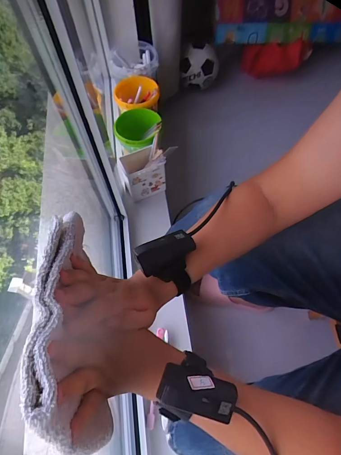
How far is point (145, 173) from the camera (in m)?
0.779
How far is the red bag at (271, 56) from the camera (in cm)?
136.3
